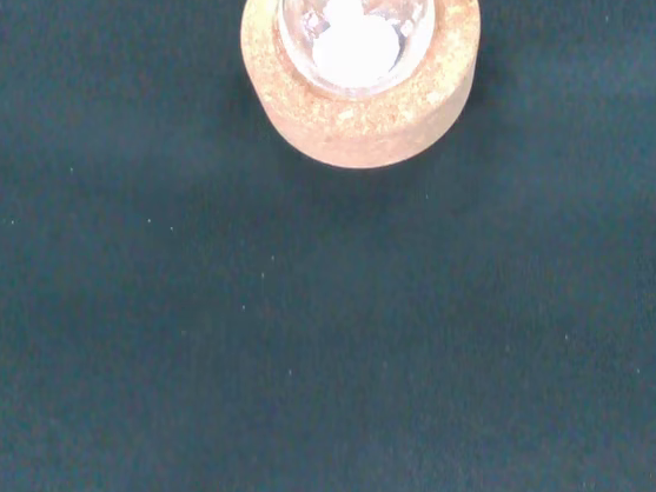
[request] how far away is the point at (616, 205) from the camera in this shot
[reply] About 0.24 m
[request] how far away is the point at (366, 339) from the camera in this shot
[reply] About 0.24 m
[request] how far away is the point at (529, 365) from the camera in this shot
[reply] About 0.23 m
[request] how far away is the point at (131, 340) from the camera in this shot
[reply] About 0.25 m
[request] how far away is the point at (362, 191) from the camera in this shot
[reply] About 0.25 m
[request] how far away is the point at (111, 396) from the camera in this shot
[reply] About 0.24 m
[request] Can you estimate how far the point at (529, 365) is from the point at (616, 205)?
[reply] About 0.06 m
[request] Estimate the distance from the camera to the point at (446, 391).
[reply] About 0.23 m
